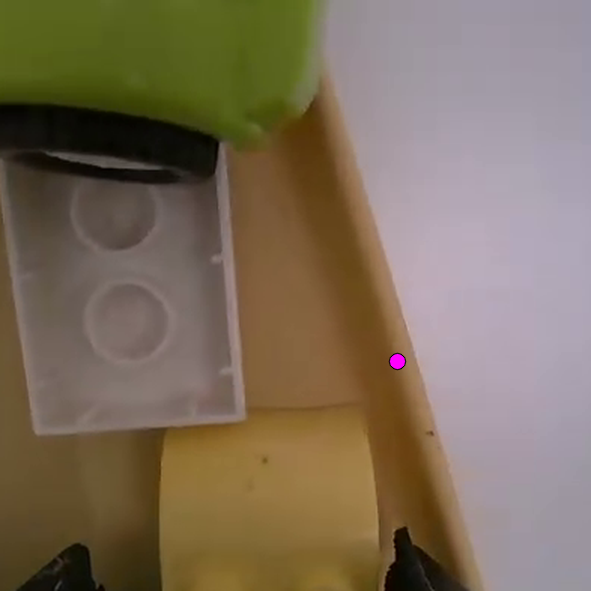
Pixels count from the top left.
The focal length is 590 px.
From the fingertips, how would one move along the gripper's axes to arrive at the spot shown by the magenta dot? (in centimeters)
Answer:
2.7 cm right, 3.0 cm up and 1.9 cm forward from the fingertips.
